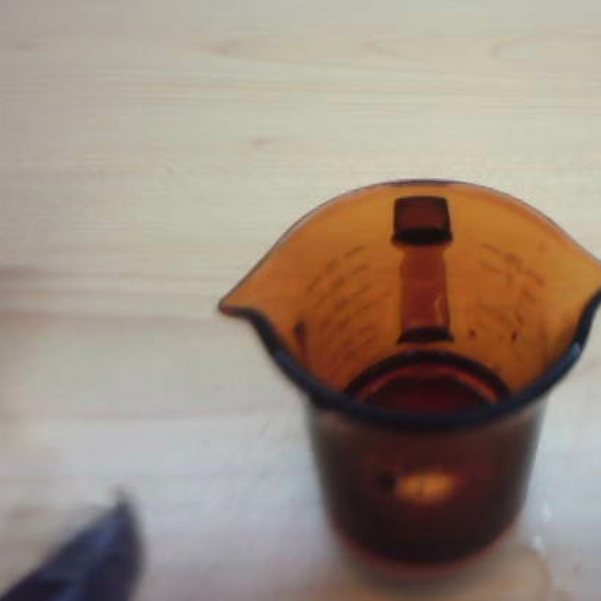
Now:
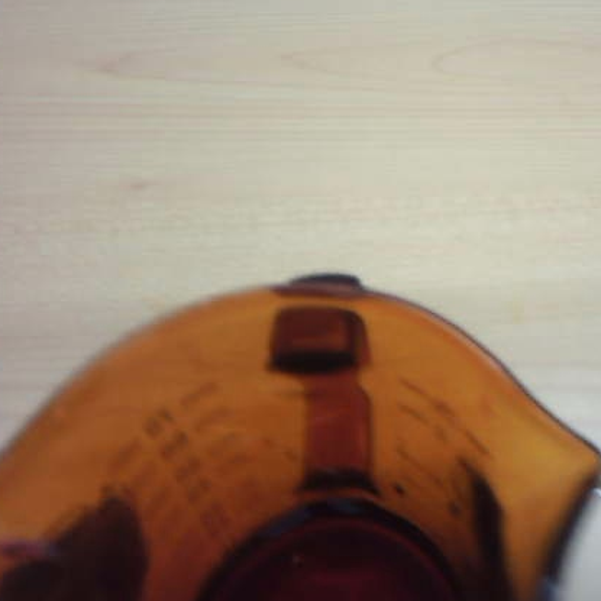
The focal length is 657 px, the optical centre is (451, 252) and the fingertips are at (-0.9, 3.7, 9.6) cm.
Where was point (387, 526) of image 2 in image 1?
[459, 368]
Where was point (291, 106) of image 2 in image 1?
[375, 84]
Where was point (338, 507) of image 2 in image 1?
[430, 355]
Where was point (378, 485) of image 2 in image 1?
[456, 334]
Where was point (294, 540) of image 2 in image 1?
[399, 377]
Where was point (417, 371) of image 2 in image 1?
[492, 235]
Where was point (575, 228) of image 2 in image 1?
out of view
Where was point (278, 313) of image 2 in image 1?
[397, 200]
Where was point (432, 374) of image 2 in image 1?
[503, 235]
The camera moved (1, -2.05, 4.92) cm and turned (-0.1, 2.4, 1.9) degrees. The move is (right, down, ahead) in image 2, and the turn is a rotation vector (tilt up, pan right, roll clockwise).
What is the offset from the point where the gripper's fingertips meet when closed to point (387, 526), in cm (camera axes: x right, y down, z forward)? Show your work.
Same point in image 1: (459, 368)
Lens distortion: small
Without the rotation = (459, 368) rotated by (0.1, -2.4, -1.9) degrees = (435, 367)
Disparity in y = 367 - 526 = -159 px
Pixels from centre = 367 - 252 = 115 px
Depth = (focal length * move down - pixels from centre * move ahead) / disparity = (657 * (-2.05) - 115 * 4.92) / (-159) = (-1346.85 - 565.8) / (-159) = -1912.65 / (-159) = 12.0 cm
Right of the camera = (x - centre x) * depth / focal length = (387 - 451) * 12.0 / 657 = -1.2 cm
Down from the camera = (y - centre y) * depth / focal length = (526 - 252) * 12.0 / 657 = 5.0 cm
Offset = (right, down, depth) - fingertips = (-1.2, 5.0, 12.0) - (-0.9, 3.7, 9.6) = (-0.3, 1.3, 2.4) cm
If I closed now, would that point be between the fingertips? no
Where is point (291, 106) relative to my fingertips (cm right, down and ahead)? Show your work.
Same point in image 1: (375, 84)
Lens distortion: small
Without the rotation = (375, 84) rotated by (0.1, -2.4, -1.9) degrees = (341, 85)
Disparity in x = 341 - 291 = 50 px
Pixels from centre = 341 - 451 = -110 px
Depth = (focal length * move right - pixels from centre * move ahead) / disparity = (657 * 1 - (-110) * 4.92) / 50 = (657 - (-541.2)) / 50 = 1198.2 / 50 = 24.0 cm
Right of the camera = (x - centre x) * depth / focal length = (291 - 451) * 24.0 / 657 = -5.8 cm
Down from the camera = (y - centre y) * depth / focal length = (106 - 252) * 24.0 / 657 = -5.3 cm
Offset = (right, down, depth) - fingertips = (-5.8, -5.3, 24.0) - (-0.9, 3.7, 9.6) = (-4.9, -9.0, 14.4) cm
If I closed now, would that point be between the fingertips? no
